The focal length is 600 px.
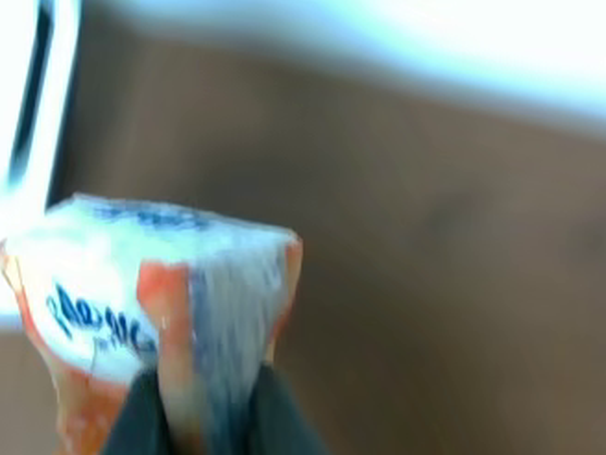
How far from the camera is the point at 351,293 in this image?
28.3 cm

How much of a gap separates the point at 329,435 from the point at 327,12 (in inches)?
7.45

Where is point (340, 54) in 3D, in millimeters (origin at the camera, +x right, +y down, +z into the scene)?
(19, -90, 317)

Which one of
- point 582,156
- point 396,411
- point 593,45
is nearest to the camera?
point 396,411

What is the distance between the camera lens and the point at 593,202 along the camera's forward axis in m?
0.343

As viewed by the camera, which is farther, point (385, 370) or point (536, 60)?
point (536, 60)

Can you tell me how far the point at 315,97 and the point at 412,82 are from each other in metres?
0.055

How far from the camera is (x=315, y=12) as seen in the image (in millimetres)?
285

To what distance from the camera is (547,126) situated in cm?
34.8

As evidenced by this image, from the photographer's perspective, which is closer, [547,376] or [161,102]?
[161,102]

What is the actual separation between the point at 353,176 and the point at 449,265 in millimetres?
62

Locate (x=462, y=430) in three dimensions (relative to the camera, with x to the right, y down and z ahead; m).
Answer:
(0.068, 0.088, 0.282)

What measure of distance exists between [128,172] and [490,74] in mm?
191

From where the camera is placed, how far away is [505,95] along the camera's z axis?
34.1 centimetres

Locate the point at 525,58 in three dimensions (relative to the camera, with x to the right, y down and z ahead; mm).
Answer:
(106, -82, 310)

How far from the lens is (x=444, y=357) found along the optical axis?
0.948 ft

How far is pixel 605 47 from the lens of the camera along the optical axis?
0.982 ft

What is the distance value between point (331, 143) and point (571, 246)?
13.2 cm

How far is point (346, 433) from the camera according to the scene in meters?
0.264

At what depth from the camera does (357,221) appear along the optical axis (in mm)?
296

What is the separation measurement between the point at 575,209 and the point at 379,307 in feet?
0.411

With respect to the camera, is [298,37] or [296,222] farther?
[298,37]

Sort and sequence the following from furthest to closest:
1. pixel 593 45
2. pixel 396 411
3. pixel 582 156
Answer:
1. pixel 582 156
2. pixel 593 45
3. pixel 396 411
